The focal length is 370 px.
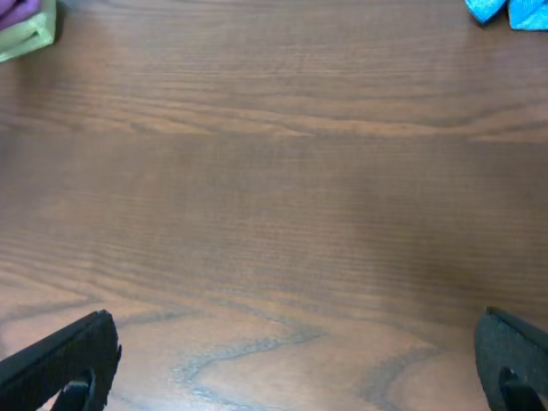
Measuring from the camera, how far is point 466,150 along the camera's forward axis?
31.5cm

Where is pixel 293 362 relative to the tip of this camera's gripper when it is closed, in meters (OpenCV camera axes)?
(0.011, 0.081, 0.176)

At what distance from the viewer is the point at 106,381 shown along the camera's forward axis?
96mm

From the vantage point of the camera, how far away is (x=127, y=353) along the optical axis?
0.988ft

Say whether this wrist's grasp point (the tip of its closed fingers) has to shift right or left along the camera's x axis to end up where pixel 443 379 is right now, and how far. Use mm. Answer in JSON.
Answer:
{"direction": "right", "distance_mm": 111}

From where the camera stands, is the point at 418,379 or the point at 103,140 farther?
the point at 103,140

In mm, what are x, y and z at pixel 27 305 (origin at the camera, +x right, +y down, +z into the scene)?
(-222, 90, 341)

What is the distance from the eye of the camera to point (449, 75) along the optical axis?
13.96 inches

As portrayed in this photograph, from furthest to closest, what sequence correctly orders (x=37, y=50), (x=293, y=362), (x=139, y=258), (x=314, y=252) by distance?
(x=37, y=50) > (x=139, y=258) > (x=314, y=252) > (x=293, y=362)

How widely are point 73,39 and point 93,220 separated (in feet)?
0.99

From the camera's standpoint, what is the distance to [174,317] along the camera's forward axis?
1.003ft

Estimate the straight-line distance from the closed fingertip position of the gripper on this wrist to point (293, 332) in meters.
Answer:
0.20

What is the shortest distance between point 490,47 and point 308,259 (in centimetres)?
28.3

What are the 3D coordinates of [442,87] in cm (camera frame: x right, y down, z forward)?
(16.3, -11.4, 35.0)

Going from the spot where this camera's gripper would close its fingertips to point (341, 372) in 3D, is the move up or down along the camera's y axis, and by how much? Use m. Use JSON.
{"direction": "down", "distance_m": 0.084}

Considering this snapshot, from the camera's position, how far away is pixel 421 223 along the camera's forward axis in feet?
0.97

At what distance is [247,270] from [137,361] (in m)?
0.11

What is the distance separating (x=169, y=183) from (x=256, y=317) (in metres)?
0.16

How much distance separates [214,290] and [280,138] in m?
0.16

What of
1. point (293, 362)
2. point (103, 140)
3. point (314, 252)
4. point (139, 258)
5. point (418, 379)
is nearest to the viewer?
point (418, 379)

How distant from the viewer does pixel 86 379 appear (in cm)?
8.8

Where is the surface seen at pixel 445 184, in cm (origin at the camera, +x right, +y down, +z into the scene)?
(14.5, -1.8, 30.5)

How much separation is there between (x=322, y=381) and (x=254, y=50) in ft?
1.16

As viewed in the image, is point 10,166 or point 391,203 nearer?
point 391,203

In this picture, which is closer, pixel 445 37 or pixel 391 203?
pixel 391 203

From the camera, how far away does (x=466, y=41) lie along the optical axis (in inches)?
14.53

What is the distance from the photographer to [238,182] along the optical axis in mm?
352
